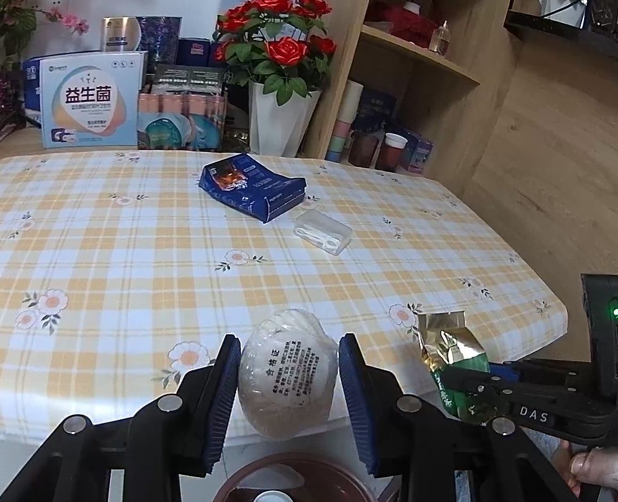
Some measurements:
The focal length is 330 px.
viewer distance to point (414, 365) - 0.35 m
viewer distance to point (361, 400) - 0.09 m
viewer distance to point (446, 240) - 0.63 m
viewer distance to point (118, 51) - 0.62 m
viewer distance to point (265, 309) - 0.36 m
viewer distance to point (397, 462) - 0.06 m
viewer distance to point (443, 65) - 0.70 m
